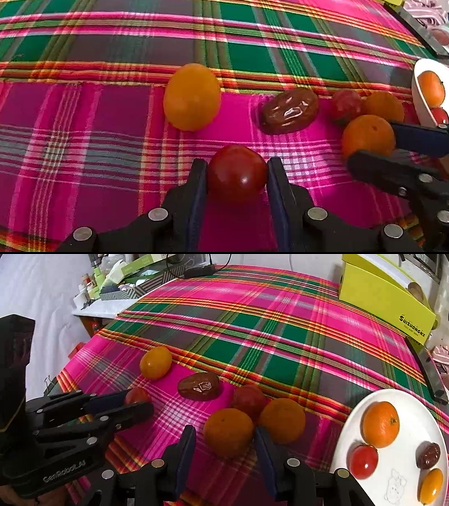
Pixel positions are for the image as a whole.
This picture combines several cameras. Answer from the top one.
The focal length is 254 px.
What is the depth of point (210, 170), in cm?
11.2
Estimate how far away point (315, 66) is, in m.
0.220
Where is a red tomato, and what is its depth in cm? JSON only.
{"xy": [237, 180], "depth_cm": 10.7}
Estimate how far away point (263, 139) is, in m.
0.156
